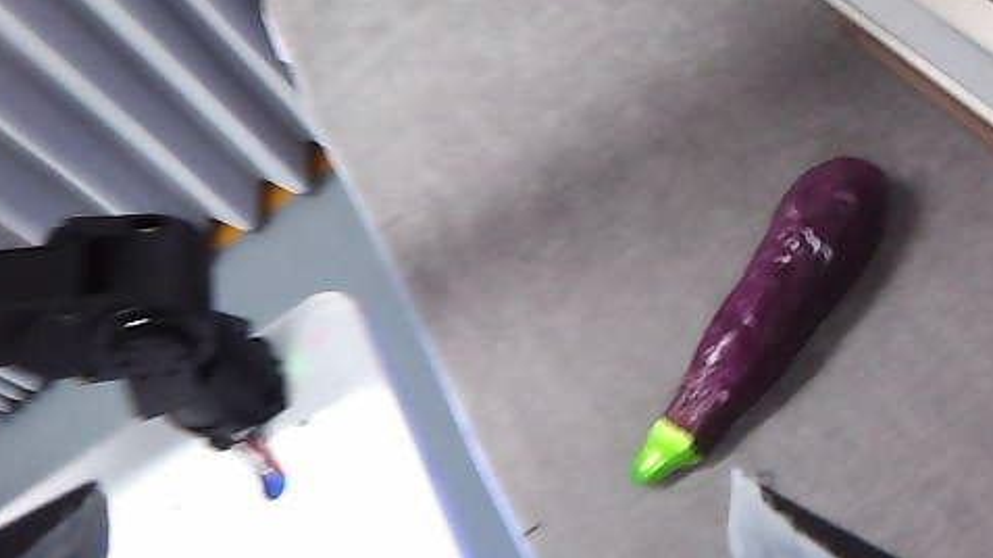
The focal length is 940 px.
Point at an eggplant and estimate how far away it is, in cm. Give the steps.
Location: (773, 309)
Edge pixels: (686, 469), (865, 161)
Apparent span = √((865 - 686)² + (469 - 161)²) = 356 px
Real span ≈ 15.3 cm
Distance = focal length × real span / apparent span = 940 × 15.3 / 356 = 40.4 cm
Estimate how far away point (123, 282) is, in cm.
42.6
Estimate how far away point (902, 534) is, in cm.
36.1
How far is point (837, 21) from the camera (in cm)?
48.4
